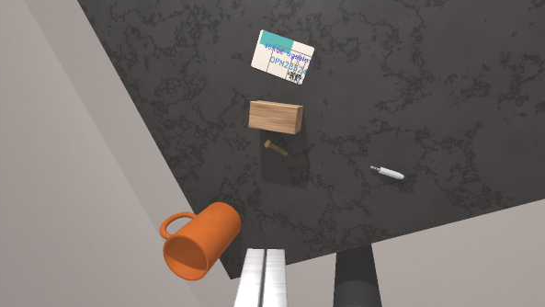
- the block @ (276, 117)-the bolt @ (275, 147) closer to camera: block
- range to the card @ (282, 57) (m): 0.356
- pixel (523, 280) minus the plug @ (389, 173) depth (m): 0.825
